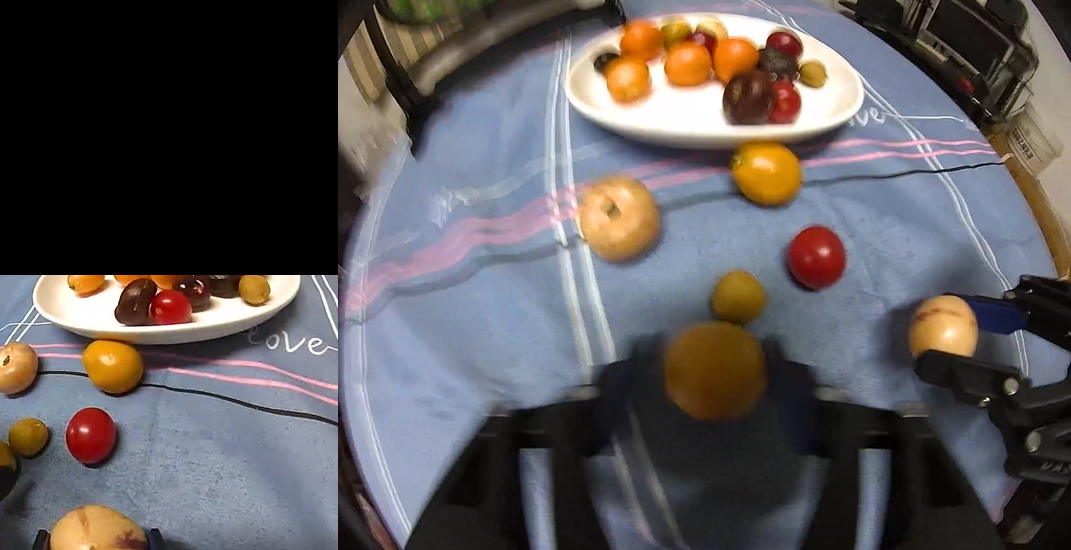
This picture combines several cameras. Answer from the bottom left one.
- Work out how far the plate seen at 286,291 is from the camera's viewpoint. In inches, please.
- Roughly 8.4in.
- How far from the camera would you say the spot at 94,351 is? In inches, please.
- Roughly 7.6in.
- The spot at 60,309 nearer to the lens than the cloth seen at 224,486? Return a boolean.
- False
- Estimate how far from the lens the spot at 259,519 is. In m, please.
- Roughly 0.143m.
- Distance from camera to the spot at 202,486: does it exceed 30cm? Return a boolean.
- False
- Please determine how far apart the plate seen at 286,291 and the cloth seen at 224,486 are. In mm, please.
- Roughly 167mm.
